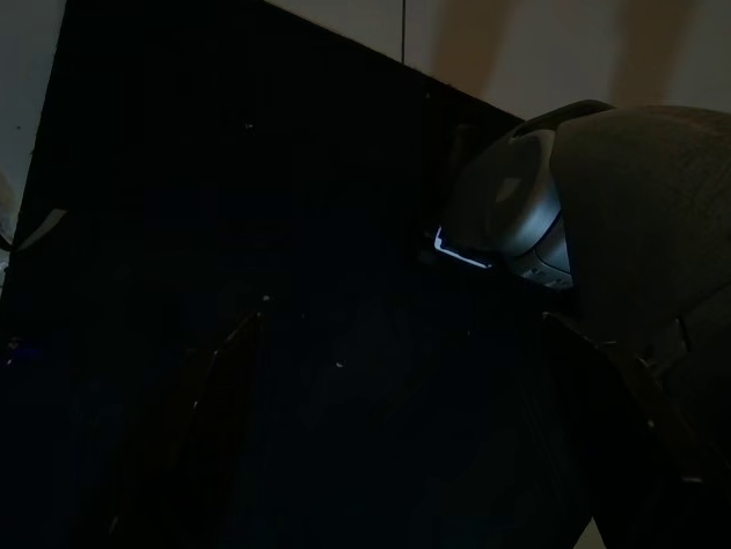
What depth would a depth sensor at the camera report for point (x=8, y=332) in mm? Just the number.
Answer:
429
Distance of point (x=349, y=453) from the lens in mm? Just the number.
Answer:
539
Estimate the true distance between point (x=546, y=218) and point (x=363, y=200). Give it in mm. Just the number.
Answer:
296
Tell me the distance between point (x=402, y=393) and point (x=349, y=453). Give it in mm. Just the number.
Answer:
91
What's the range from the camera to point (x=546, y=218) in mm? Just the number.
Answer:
236
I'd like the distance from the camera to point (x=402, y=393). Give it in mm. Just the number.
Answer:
550
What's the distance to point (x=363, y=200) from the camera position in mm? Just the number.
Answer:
512
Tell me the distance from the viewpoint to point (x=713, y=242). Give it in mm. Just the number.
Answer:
130
